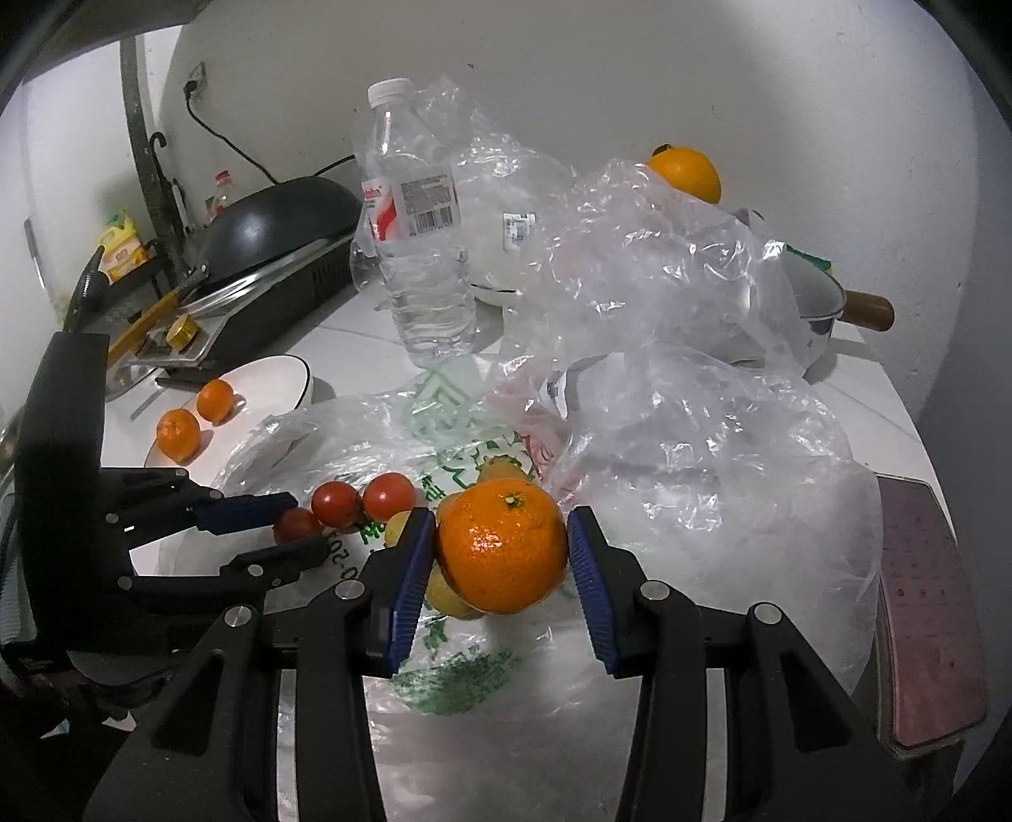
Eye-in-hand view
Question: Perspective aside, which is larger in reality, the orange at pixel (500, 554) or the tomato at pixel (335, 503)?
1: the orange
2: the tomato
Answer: 1

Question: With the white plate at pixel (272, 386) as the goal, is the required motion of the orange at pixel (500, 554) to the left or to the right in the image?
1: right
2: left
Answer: 2

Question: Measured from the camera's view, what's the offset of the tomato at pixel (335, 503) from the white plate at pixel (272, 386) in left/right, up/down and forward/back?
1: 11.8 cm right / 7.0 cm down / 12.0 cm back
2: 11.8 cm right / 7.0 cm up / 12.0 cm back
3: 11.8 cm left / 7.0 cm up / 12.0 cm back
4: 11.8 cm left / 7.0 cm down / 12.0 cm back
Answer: 1

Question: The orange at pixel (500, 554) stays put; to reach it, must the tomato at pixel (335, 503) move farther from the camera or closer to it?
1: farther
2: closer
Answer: 2

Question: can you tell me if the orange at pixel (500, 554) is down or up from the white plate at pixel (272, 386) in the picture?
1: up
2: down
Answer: 2

